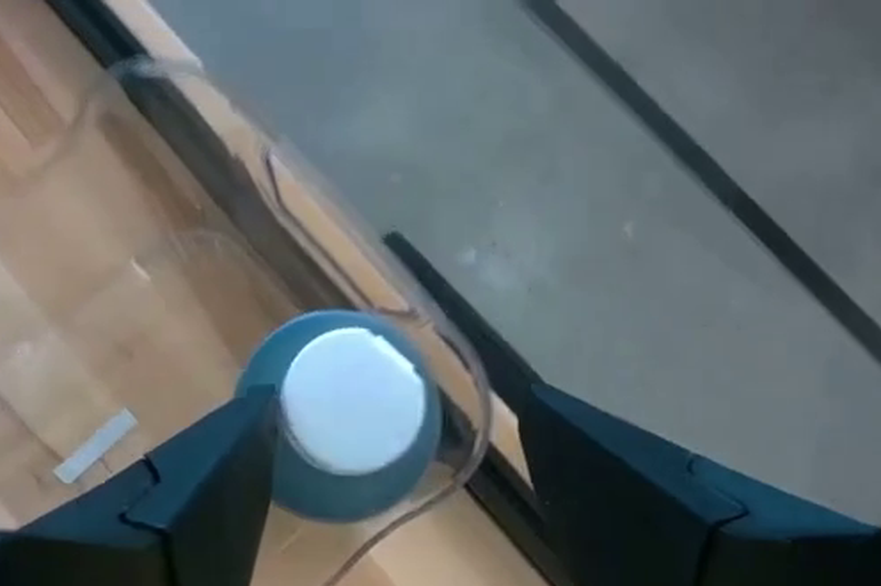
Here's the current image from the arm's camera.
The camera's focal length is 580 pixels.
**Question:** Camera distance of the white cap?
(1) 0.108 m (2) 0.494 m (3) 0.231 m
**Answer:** 1

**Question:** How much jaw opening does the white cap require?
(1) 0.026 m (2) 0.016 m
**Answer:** 1

